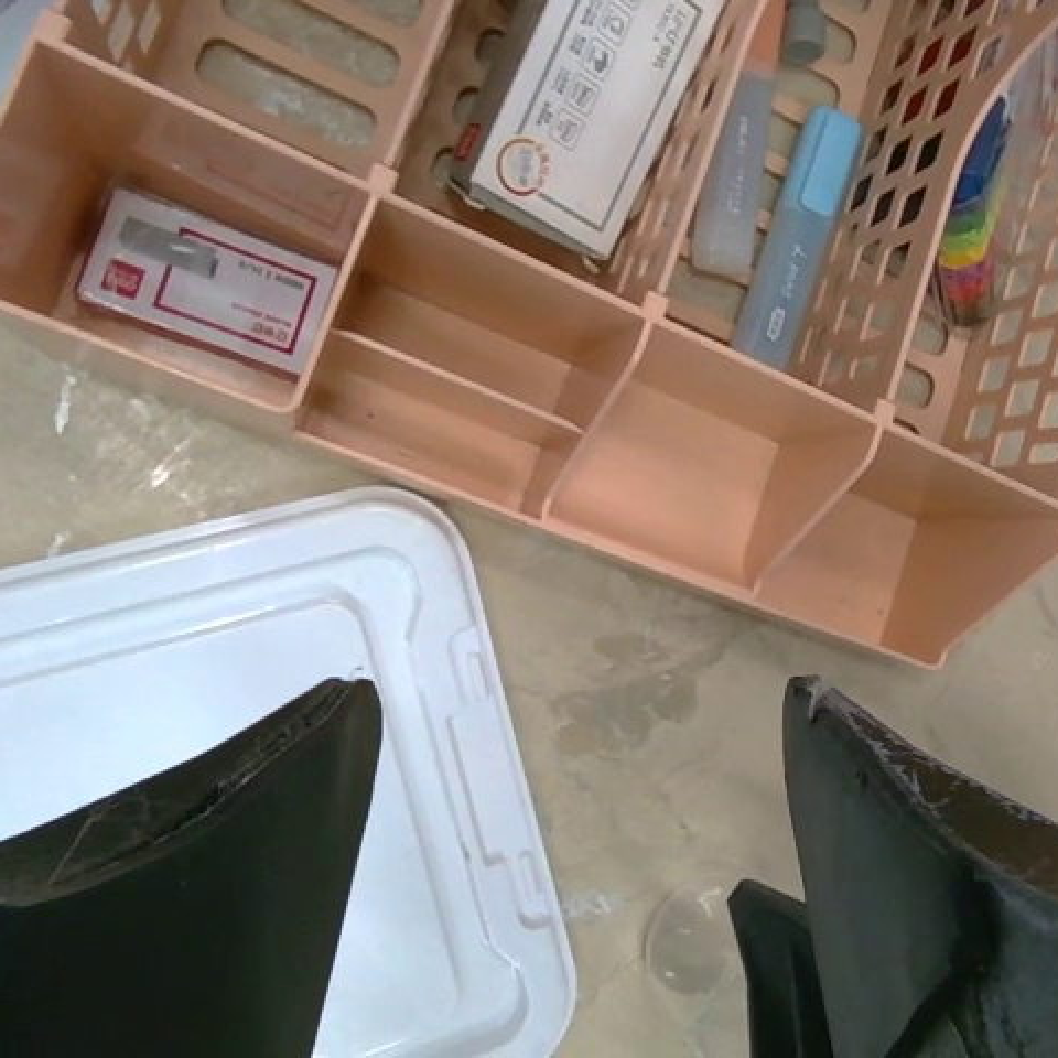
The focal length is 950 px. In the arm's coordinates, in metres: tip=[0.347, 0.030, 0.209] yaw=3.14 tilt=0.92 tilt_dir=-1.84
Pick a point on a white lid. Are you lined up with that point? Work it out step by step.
White lid: pixel (65, 671)
Spot straight below the gripper: (422, 632)
Error right in the picture ≈ -0.106 m
Error up in the picture ≈ -0.011 m
Picture right, in the arm's axes = (cos(yaw), sin(yaw)) = (cos(3.14), sin(3.14)) = (-1.000, 0.002)
Picture up, in the arm's axes = (-sin(yaw), cos(yaw)) = (-0.002, -1.000)
Move = error right × picture right + error up × picture up = -0.106 × (-1.000, 0.002) + (-0.011) × (-0.002, -1.000) = (0.106, 0.011) m
New position = tip + move = (0.347, 0.030) + (0.106, 0.011) = (0.453, 0.041) m
Distance to move = √(0.106² + 0.011²) = 0.107 m
Lined up (within 0.02 m)? 0.107 ≥ 0.02, so no
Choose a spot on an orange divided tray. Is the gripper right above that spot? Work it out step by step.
Orange divided tray: pixel (329, 98)
Spot straight below the gripper: (422, 632)
Error right in the picture ≈ -0.033 m
Error up in the picture ≈ 0.180 m
Picture right, in the arm's axes = (cos(yaw), sin(yaw)) = (cos(3.14), sin(3.14)) = (-1.000, 0.002)
Picture up, in the arm's axes = (-sin(yaw), cos(yaw)) = (-0.002, -1.000)
Move = error right × picture right + error up × picture up = -0.033 × (-1.000, 0.002) + 0.180 × (-0.002, -1.000) = (0.033, -0.180) m
New position = tip + move = (0.347, 0.030) + (0.033, -0.180) = (0.380, -0.150) m
Distance to move = √(0.033² + (-0.180)²) = 0.183 m
Lined up (within 0.02 m)? 0.183 ≥ 0.02, so no
